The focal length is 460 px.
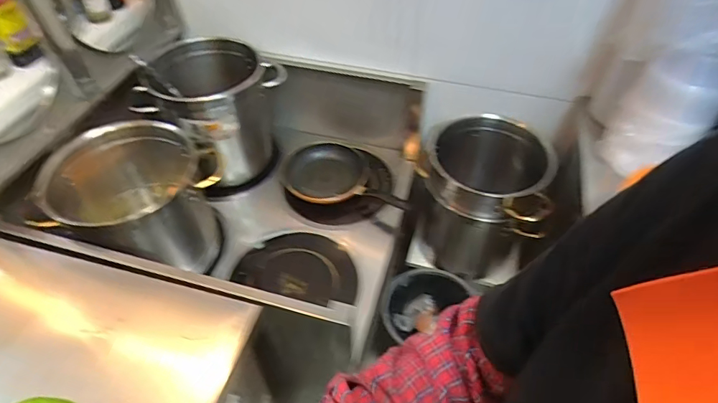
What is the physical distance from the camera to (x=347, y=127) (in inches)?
57.84

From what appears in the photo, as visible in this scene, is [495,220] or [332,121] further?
[332,121]

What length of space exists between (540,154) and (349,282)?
652 mm

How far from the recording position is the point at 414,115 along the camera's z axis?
1.44 metres

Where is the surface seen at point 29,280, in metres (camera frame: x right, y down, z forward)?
(-0.793, 0.191, 1.107)

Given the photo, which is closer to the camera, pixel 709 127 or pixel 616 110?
pixel 709 127

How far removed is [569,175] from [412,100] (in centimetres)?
52.7

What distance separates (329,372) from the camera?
99.4 centimetres

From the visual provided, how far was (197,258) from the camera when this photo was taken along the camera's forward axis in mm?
1140

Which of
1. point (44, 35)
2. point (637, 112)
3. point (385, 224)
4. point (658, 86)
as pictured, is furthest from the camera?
point (385, 224)

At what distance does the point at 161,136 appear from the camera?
1.06 meters

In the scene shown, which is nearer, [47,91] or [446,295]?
[47,91]

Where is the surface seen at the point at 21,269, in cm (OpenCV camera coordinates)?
(-78.5, 16.0, 107.0)

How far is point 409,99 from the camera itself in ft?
4.50

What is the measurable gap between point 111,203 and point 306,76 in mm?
614

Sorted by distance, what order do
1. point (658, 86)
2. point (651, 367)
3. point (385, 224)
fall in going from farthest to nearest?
point (385, 224)
point (658, 86)
point (651, 367)

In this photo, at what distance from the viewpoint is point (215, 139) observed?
47.26 inches

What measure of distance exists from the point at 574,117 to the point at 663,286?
1.13 meters

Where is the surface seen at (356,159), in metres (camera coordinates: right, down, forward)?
(-0.008, -0.128, 1.404)

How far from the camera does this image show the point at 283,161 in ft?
4.37

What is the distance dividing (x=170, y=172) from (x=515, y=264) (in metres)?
0.98

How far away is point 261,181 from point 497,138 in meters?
0.69

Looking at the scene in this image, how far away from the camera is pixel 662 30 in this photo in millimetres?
763
